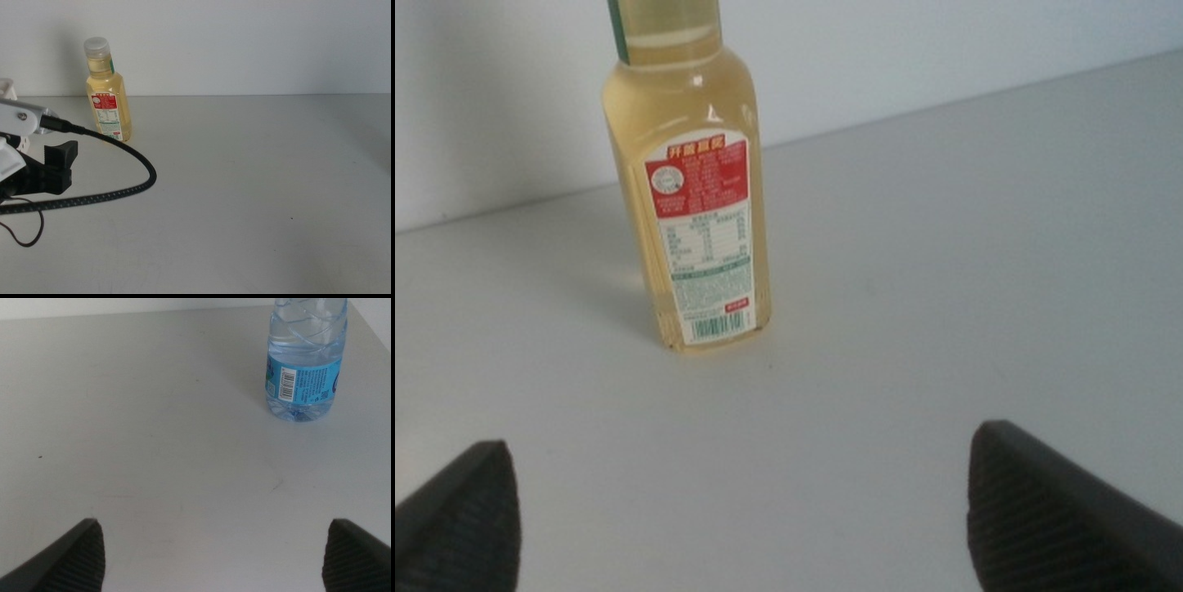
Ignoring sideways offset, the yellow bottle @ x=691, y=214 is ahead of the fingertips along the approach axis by 19.2 cm.
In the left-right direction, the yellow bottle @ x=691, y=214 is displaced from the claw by 1.8 cm to the left.
